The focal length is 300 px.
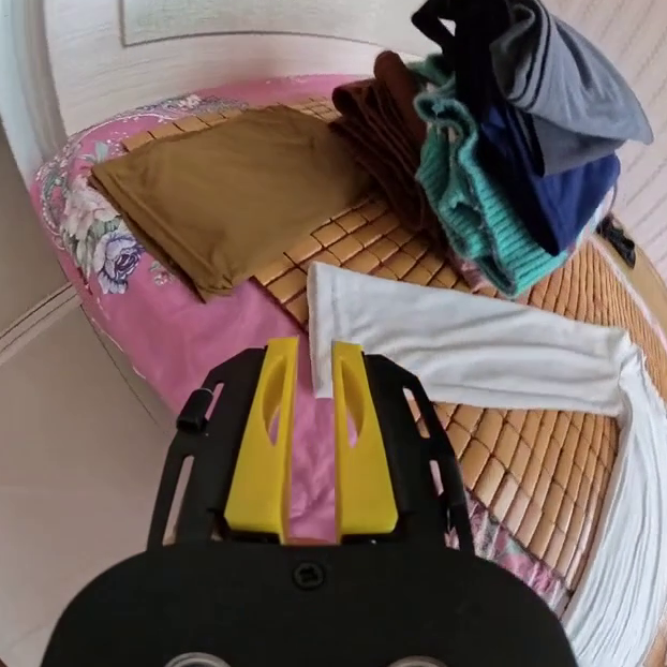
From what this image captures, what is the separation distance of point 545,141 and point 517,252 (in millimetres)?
112

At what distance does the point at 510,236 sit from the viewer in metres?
0.259

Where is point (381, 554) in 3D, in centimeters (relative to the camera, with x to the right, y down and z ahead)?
(0.9, 4.2, 4.8)

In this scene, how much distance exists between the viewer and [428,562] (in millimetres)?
46

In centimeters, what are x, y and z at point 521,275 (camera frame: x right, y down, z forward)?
(18.5, -5.7, 26.2)

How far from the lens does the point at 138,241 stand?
0.258 metres

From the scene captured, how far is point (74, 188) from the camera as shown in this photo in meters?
0.273

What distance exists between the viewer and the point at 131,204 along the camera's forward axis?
265 mm

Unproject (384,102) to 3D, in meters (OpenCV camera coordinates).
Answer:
(0.065, -0.282, 0.305)

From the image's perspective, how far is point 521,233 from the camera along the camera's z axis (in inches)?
10.25

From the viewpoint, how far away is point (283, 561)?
0.151 feet

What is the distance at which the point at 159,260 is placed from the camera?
10.03 inches

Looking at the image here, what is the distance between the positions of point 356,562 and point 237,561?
2.2 cm

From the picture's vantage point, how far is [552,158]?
20.4cm
